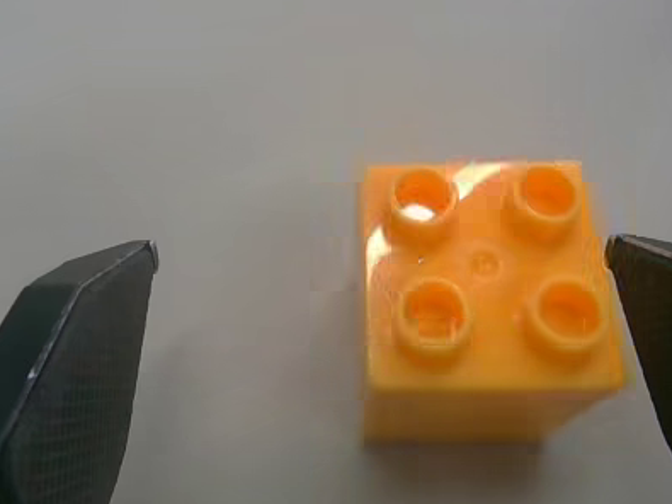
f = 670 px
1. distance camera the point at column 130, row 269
87 mm
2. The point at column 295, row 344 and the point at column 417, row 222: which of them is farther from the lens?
the point at column 295, row 344
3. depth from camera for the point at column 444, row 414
97 mm
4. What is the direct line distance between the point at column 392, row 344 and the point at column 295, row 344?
28 mm
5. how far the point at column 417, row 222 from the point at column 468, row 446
40 mm
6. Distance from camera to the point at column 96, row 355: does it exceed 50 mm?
yes
